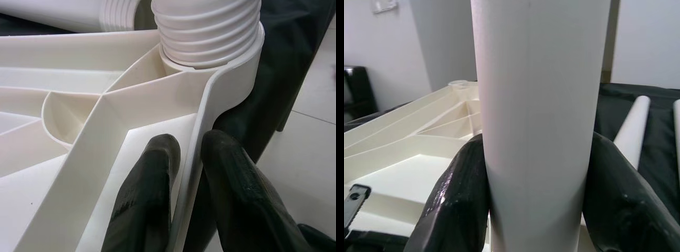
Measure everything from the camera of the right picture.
Does the point at (393,243) lie farther from the camera than the leg at (537,104)? Answer: yep
Depth of the point at (548,38) from the viewer? Round it. Say it as you would aloud. Answer: two inches
Camera distance of the point at (576,70)? Round it. Say it as you would aloud. Answer: two inches
Please tell me the depth of the point at (516,34) as seen from the camera. Round it. Say it as you would aloud. Answer: two inches
